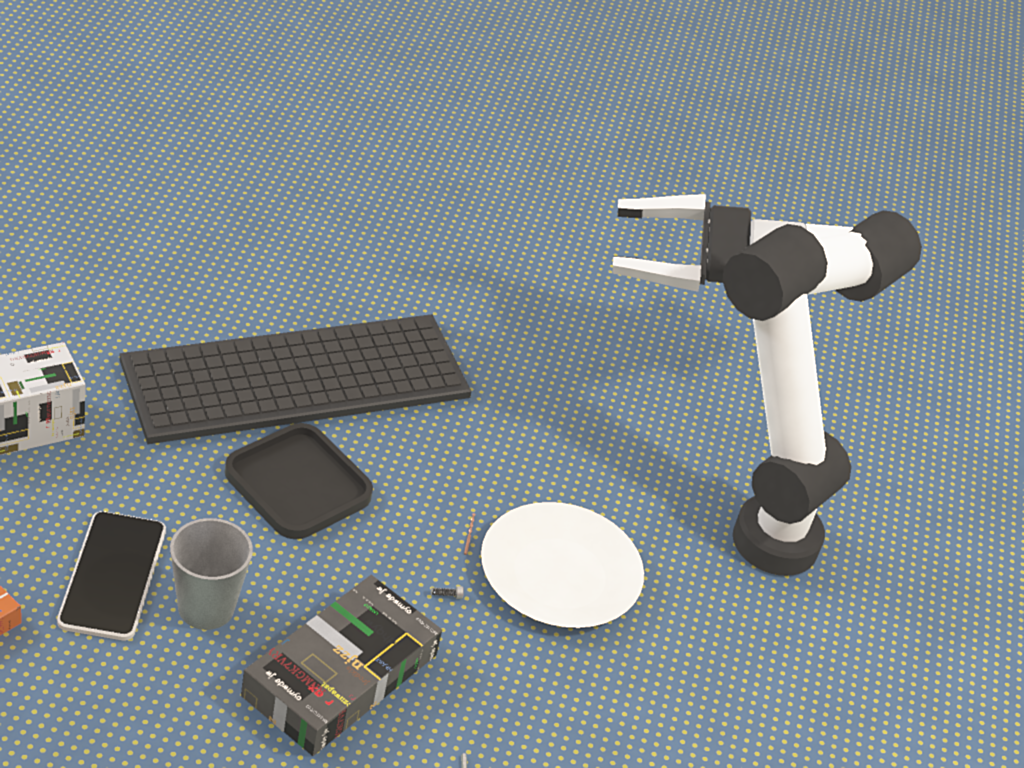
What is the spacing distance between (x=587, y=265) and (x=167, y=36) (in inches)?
26.20

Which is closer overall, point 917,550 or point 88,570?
point 88,570

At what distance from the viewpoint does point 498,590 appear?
181.6cm

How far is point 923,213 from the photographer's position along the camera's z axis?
2.45 meters

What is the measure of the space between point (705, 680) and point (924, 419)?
51.1cm

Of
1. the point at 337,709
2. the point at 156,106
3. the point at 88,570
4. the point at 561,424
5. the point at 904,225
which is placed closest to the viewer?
the point at 337,709

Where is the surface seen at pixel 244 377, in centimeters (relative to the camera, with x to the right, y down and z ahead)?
(-28.6, -0.7, 197.8)

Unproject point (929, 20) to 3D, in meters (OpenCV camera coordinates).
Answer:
(0.638, -0.556, 2.834)

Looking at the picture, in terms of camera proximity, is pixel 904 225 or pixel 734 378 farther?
pixel 734 378

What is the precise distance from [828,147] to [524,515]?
88.2 centimetres

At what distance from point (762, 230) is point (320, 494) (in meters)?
0.52

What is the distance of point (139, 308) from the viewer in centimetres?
205.5

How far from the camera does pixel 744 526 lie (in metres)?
1.92

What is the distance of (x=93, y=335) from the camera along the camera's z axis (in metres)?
2.01

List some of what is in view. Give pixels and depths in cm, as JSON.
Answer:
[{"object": "keyboard", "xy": [291, 377], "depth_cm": 199.1}, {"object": "cup", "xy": [209, 558], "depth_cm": 175.7}]

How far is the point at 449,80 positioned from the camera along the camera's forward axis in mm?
2491

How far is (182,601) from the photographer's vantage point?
1.72 m

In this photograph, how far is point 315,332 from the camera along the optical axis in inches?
80.71
